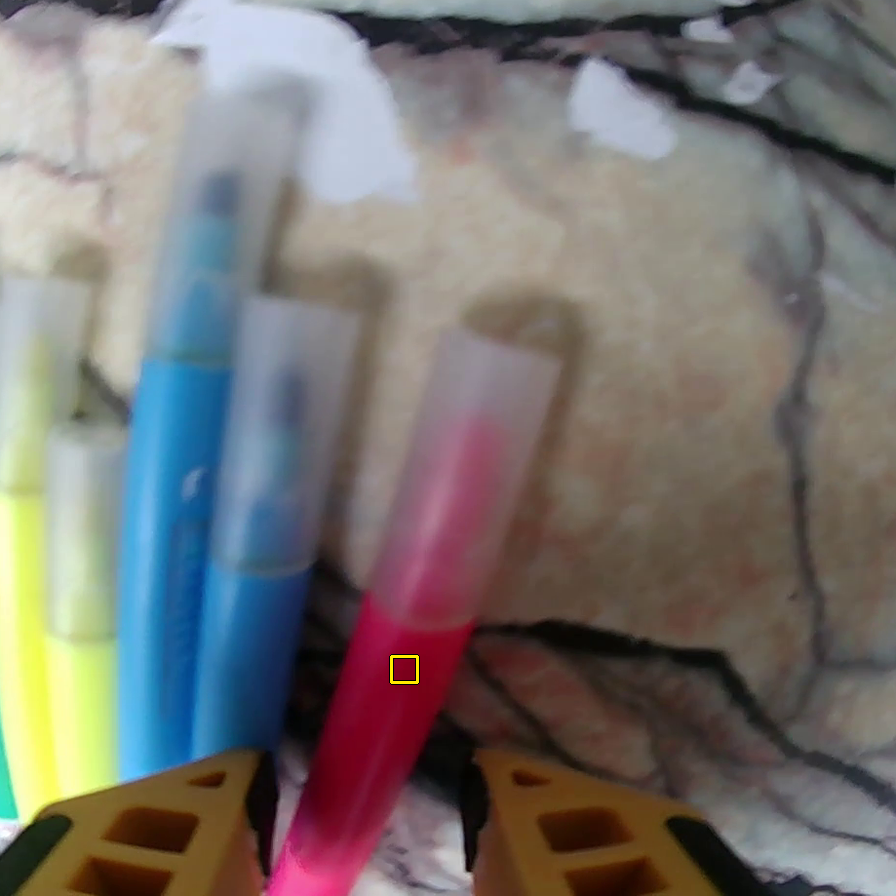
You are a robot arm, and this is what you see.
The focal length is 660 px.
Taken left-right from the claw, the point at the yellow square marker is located 0.2 centimeters right.
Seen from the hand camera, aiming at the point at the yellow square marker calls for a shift up.
